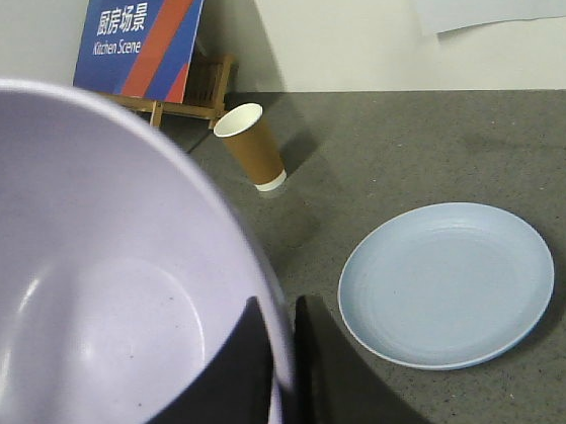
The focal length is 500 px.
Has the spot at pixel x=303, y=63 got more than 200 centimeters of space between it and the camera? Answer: nope
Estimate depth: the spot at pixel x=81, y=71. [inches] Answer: Depth: 51.5 inches.
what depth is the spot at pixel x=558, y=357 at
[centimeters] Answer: That's 44.8 centimeters.
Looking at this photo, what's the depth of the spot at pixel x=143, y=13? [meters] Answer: 1.078 meters, roughly.
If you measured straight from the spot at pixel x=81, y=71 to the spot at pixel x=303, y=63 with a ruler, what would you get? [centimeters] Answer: approx 62.7 centimeters
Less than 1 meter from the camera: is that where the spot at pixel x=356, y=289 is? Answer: yep
